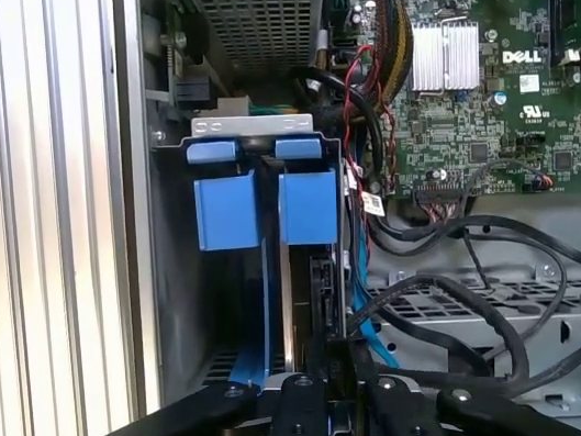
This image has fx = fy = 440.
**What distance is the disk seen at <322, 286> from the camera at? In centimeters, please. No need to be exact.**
Approximately 17 cm.

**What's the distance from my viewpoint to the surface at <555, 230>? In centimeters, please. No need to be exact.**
The surface at <555, 230> sits about 30 cm away.

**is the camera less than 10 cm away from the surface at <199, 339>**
no

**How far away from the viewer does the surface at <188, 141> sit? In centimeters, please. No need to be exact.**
Roughly 16 cm.

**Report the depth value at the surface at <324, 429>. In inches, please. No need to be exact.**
It's 3 in away.

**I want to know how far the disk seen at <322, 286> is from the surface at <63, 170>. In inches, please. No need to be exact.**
Around 9 in.

